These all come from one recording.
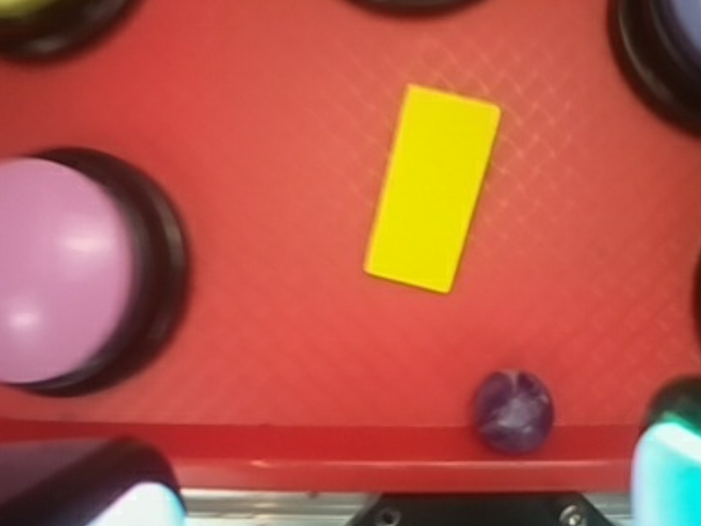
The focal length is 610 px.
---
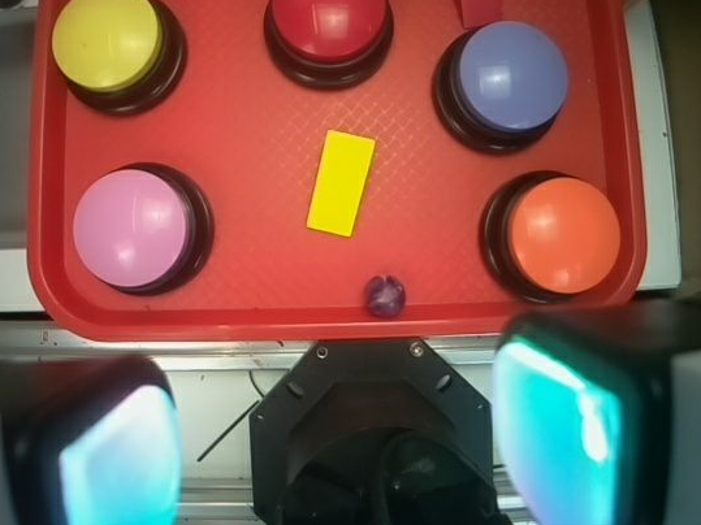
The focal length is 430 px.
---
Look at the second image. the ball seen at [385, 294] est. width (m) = 0.025
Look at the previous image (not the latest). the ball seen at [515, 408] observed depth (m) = 0.185
